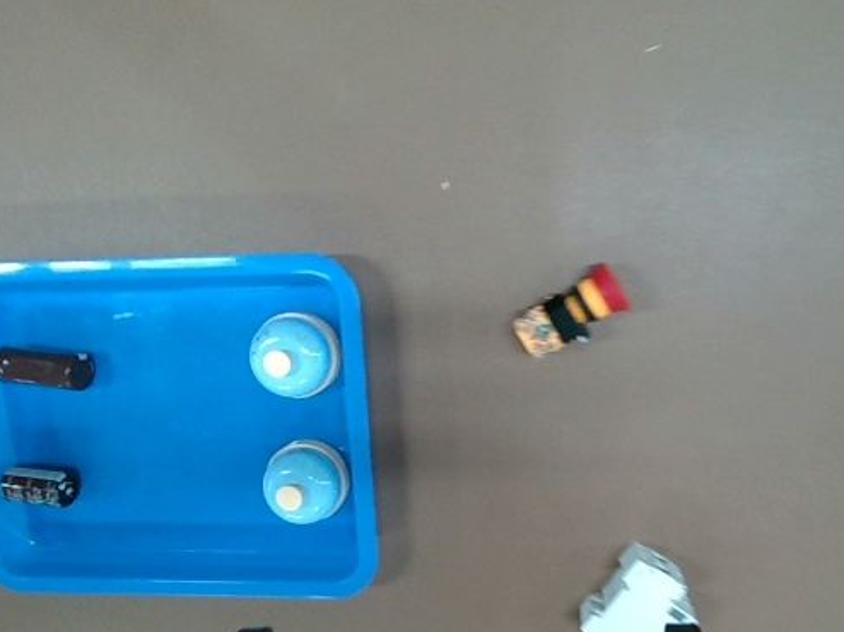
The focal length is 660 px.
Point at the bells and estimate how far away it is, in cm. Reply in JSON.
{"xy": [294, 354], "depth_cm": 46.1}
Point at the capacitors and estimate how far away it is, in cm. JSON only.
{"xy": [40, 485], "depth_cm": 51.0}
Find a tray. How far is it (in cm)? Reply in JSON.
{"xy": [151, 431], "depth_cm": 52.7}
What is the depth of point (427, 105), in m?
0.460
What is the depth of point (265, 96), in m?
0.467
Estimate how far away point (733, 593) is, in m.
0.520
